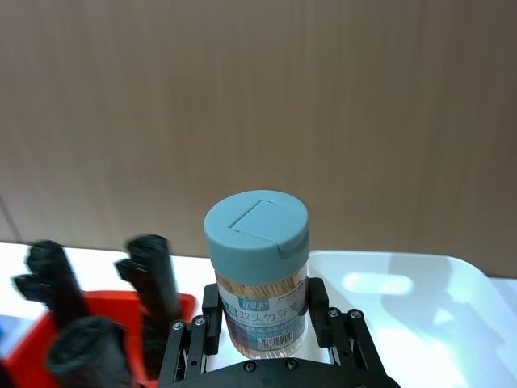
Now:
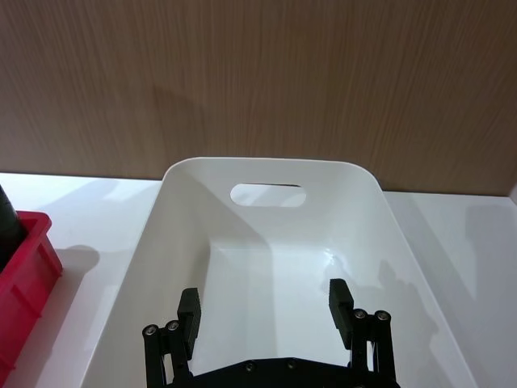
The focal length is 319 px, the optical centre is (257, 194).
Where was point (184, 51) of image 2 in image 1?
[297, 161]
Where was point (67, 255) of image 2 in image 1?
hidden
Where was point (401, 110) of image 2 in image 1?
[490, 203]
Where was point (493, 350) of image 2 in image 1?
out of view
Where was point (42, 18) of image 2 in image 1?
[191, 141]
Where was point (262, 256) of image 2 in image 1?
hidden
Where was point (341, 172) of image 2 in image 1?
[445, 265]
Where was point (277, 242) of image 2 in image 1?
[383, 325]
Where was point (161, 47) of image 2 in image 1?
[279, 158]
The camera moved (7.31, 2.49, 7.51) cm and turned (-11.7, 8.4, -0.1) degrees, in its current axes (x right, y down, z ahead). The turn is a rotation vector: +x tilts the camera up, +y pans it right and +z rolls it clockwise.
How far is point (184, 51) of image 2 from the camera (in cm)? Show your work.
In image 1: (297, 161)
Lens distortion: small
Without the rotation = (297, 161) rotated by (11.7, -8.4, 0.1) degrees = (251, 93)
Disparity in x = 251 - 184 = 67 px
Pixels from centre = 251 - 257 = -6 px
Depth = (focal length × move right - pixels from centre × move ahead) / disparity = (319 × 7.31 - (-6) × 7.51) / 67 = (2331.89 - (-45.06)) / 67 = 2376.95 / 67 = 35.5 cm
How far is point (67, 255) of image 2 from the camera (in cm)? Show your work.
In image 1: hidden, so can't triangulate
Estimated depth ≈ 36.5 cm
